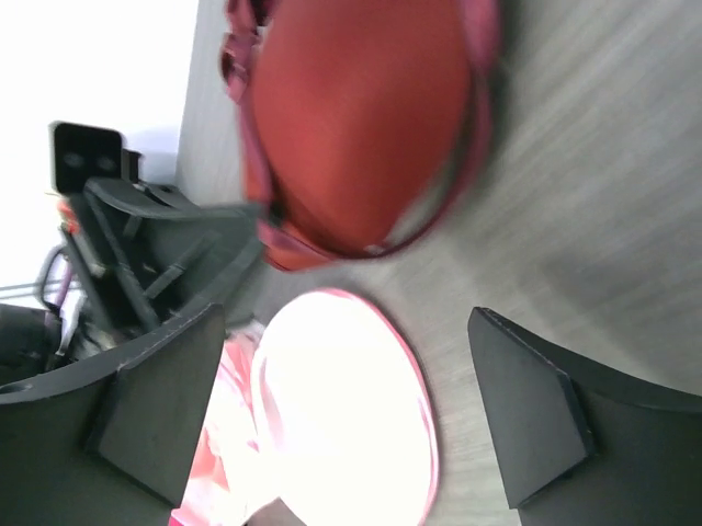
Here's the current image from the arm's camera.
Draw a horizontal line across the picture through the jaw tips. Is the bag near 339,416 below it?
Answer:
Yes
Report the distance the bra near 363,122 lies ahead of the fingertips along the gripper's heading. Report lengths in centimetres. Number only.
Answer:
5.2
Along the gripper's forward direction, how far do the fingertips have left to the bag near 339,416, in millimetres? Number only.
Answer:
26
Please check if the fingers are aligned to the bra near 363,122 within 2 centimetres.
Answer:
No
